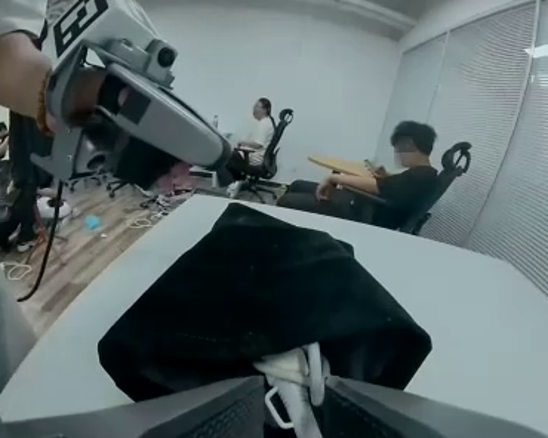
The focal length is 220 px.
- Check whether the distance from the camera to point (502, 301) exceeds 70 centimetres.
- no
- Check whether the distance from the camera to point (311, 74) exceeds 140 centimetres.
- yes
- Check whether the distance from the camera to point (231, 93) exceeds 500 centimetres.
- no
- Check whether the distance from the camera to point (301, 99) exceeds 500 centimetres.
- no
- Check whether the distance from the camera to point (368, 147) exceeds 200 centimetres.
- yes
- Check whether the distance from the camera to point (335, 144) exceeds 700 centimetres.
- no
